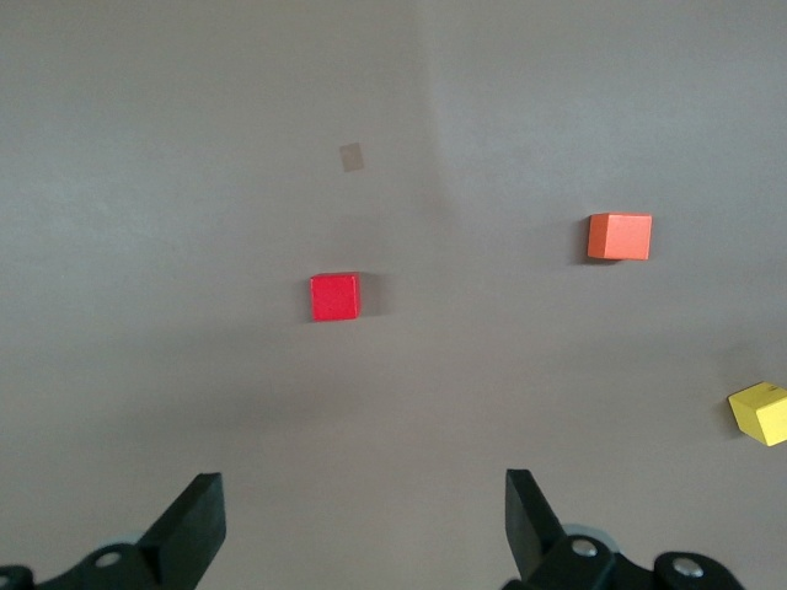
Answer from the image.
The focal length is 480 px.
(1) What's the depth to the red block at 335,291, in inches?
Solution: 20.4 inches.
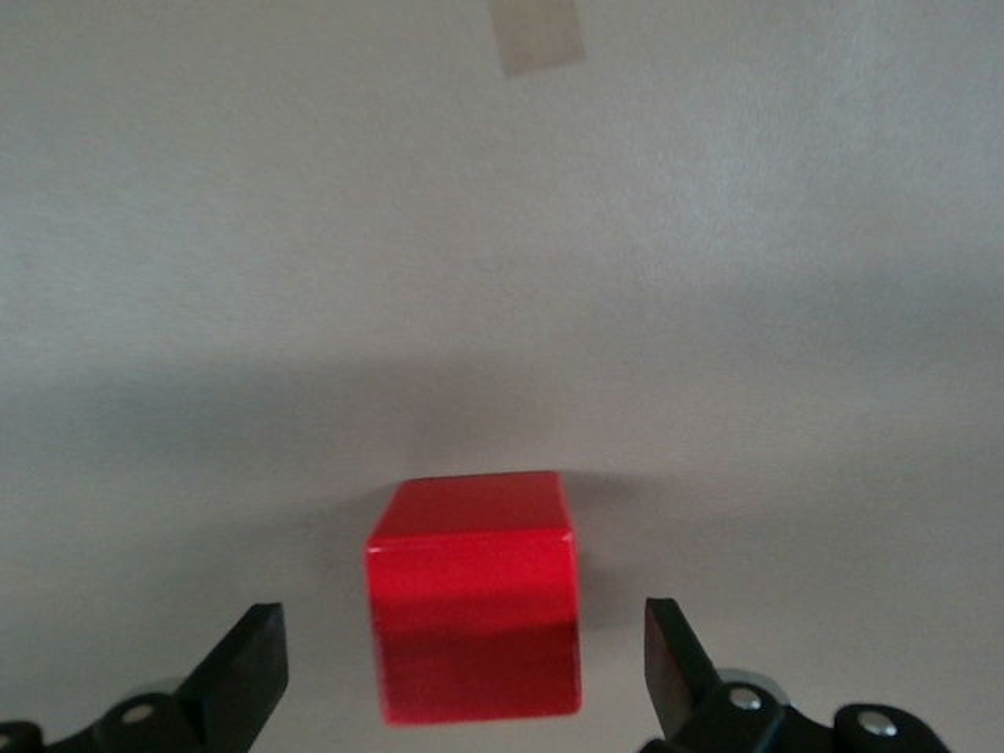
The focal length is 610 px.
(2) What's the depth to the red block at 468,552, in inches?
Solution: 5.5 inches.
